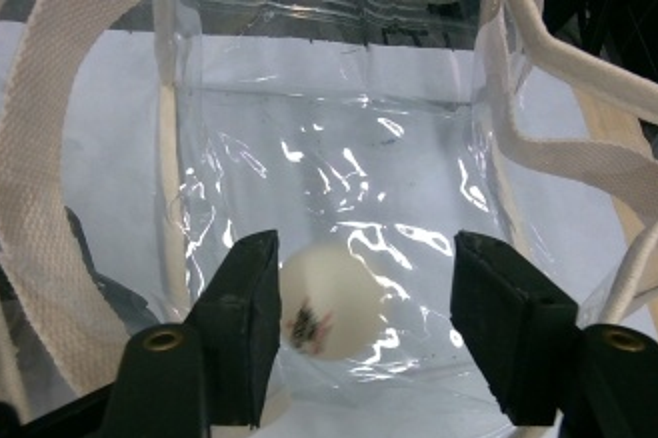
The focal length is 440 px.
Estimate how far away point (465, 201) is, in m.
0.326
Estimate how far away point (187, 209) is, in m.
0.271
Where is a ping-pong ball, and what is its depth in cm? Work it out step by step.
Position in the image: (331, 291)
Edge pixels: (332, 247), (332, 359)
Size in the image = 359 - 247 = 112 px
Physical size: about 7.1 cm
Depth = focal length * physical size / size in the image = 440 * 7.1 / 112 = 27.9 cm
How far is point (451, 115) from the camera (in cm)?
34.5
